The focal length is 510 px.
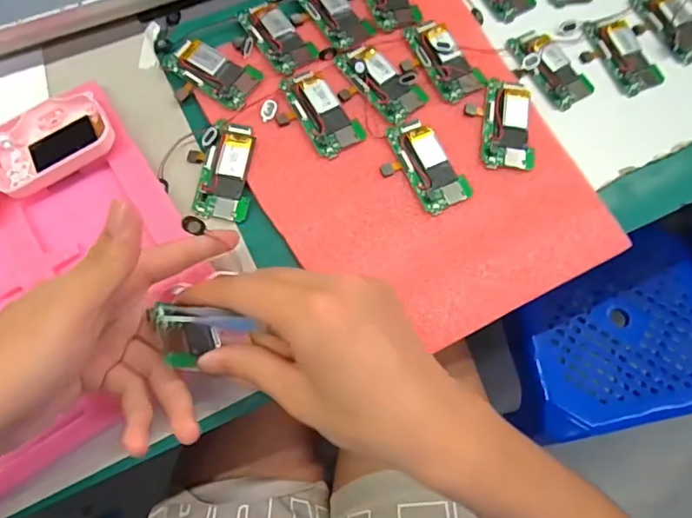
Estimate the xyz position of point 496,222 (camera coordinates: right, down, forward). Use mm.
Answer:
(107, -26, 360)

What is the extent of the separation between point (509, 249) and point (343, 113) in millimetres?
155

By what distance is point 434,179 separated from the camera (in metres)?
0.36

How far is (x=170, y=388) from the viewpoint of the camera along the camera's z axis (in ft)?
0.89

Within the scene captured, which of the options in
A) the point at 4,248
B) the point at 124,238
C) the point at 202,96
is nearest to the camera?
the point at 124,238

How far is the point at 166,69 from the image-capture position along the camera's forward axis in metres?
0.40

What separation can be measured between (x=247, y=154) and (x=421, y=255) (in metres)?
0.14

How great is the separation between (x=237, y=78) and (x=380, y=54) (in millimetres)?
110

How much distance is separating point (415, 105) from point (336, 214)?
105 millimetres

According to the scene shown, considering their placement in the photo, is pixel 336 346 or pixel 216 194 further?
pixel 216 194

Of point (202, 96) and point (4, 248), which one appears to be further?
point (202, 96)

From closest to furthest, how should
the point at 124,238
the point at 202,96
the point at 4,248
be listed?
the point at 124,238 < the point at 4,248 < the point at 202,96

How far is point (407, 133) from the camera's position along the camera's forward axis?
1.217ft

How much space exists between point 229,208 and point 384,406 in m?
0.19

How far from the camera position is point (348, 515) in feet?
1.57

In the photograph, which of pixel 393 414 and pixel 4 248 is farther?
pixel 4 248

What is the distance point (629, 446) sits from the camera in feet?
3.38

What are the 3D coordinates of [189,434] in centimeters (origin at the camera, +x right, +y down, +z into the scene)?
(-7.8, 8.8, 25.4)

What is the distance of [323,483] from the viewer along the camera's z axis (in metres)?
0.53

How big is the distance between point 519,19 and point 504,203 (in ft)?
0.56

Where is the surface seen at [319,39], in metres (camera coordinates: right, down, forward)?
(-0.021, -0.173, 0.400)

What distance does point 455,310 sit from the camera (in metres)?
0.34

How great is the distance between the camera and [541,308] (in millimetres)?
645
